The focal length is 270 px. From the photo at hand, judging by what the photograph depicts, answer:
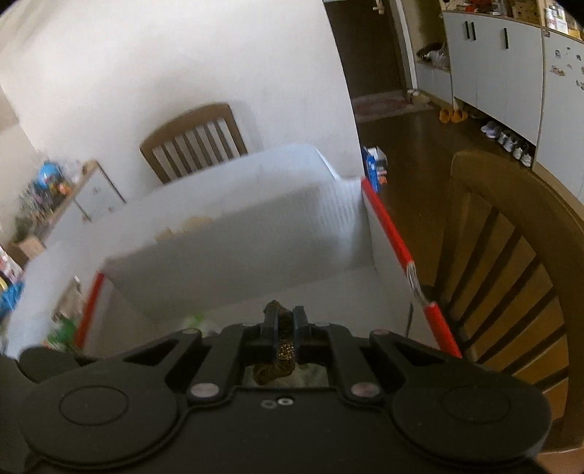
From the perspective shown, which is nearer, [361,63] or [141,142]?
[141,142]

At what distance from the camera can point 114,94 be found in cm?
90.5

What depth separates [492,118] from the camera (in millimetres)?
1527

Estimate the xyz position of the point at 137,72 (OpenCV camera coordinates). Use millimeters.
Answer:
(-654, -777, 867)

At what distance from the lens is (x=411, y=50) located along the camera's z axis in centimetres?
195.3

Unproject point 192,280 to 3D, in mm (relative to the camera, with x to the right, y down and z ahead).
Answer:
(-96, 31, 264)

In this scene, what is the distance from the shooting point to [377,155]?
4.501 ft

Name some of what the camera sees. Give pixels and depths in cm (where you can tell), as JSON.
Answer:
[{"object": "scrunchie", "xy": [283, 350]}, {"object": "wooden chair", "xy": [511, 255], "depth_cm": 30.8}]

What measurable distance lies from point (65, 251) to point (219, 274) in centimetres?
66.3

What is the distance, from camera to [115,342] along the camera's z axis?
22.6 centimetres

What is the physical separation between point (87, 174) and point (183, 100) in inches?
23.93

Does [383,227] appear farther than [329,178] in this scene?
No

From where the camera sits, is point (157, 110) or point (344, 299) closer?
point (344, 299)

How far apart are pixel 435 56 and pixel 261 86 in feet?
6.173

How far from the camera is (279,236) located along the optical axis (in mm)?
239

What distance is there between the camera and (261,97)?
1.061 m

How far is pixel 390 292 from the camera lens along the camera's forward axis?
21.8 centimetres

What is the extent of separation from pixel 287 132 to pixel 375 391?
128.3 centimetres
